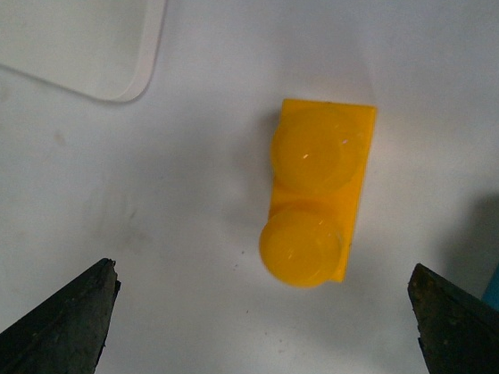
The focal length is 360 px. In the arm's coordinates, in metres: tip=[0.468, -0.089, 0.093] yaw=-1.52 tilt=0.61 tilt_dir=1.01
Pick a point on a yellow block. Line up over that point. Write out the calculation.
Yellow block: at (323, 138)
Going straight down, the gripper lands at: (291, 247)
Offset right in the picture ≈ 0.008 m
Offset up in the picture ≈ 0.039 m
Picture right, in the arm's axes = (cos(yaw), sin(yaw)) = (cos(-1.52), sin(-1.52)) = (0.051, -0.999)
Picture up, in the arm's axes = (-sin(yaw), cos(yaw)) = (0.999, 0.051)
Move = offset right × picture right + offset up × picture up = 0.008 × (0.051, -0.999) + 0.039 × (0.999, 0.051) = (0.039, -0.006) m
Target = tip + move = (0.468, -0.089) + (0.039, -0.006) = (0.507, -0.095) m
Distance to move = √(0.039² + (-0.006)²) = 0.039 m
Already lined up (within 0.02 m)? 0.039 ≥ 0.02, so no
